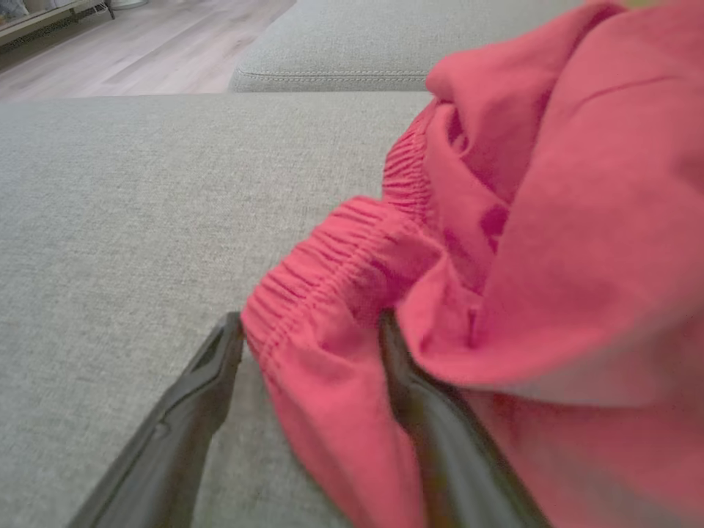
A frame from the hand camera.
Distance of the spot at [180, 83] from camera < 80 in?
Yep

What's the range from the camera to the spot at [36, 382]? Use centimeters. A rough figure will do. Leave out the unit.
9

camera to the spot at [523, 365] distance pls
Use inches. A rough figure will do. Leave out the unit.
3

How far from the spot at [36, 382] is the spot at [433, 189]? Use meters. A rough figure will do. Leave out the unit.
0.14

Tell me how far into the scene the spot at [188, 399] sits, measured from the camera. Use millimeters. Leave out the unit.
71

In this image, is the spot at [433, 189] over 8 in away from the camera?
Nope

